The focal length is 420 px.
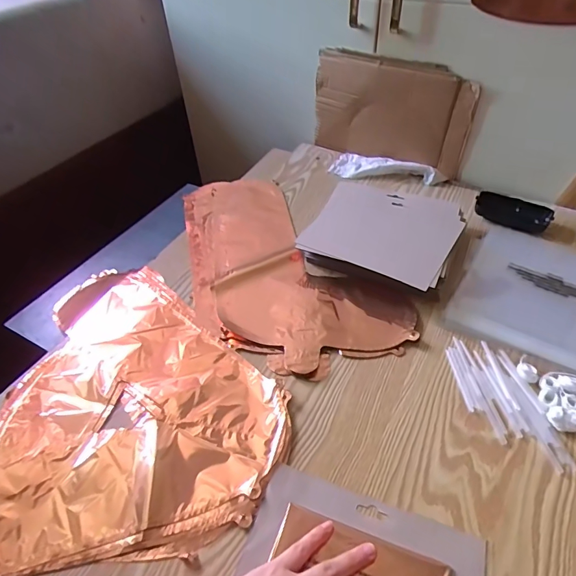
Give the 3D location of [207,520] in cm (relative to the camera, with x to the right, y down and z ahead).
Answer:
(-7.4, 21.2, 38.2)

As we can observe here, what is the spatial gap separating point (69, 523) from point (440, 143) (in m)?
0.755

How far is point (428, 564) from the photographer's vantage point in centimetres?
35.1

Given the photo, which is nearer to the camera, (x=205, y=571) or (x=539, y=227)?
(x=205, y=571)

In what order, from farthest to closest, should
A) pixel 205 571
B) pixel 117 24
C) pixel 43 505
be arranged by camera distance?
pixel 117 24
pixel 43 505
pixel 205 571

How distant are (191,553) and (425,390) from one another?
0.933 ft

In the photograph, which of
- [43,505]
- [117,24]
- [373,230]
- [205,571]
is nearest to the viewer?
[205,571]

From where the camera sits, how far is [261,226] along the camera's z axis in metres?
0.690

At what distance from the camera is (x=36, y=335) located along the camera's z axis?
23.23 inches

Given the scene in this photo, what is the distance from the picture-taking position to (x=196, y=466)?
1.353 ft

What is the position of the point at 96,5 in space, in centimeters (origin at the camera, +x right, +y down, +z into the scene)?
(-46.3, -68.5, 101.8)

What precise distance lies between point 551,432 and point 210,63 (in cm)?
107.3

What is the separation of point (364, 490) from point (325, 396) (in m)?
0.105

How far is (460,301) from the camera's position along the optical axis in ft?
1.828

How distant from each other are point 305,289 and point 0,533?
41.4 centimetres

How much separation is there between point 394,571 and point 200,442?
21.0 cm

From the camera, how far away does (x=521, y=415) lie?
0.437 meters

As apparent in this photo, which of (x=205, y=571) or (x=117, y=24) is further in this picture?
(x=117, y=24)

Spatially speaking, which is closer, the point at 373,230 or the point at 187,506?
the point at 187,506

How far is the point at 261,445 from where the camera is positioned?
0.425 meters

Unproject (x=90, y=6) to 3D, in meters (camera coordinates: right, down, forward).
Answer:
(-0.472, -0.674, 1.004)

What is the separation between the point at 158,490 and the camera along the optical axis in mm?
397

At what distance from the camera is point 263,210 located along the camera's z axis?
2.371 feet
